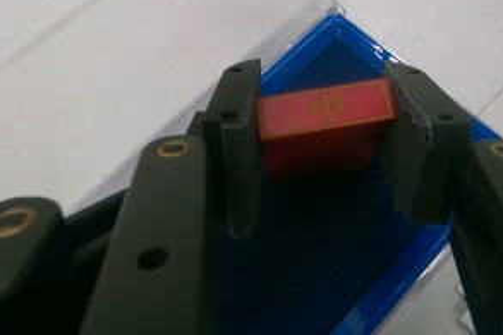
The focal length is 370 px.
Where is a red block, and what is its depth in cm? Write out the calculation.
Position in the image: (323, 124)
Endpoints: (262, 139), (394, 119)
Size in the image = sqrt((394 - 262)^2 + (139 - 119)^2) = 134 px
Real size: about 3.4 cm
Depth = focal length * real size / size in the image = 370 * 3.4 / 134 = 9.4 cm
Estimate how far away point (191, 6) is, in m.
0.168
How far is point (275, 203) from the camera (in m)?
0.120
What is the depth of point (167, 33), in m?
0.164
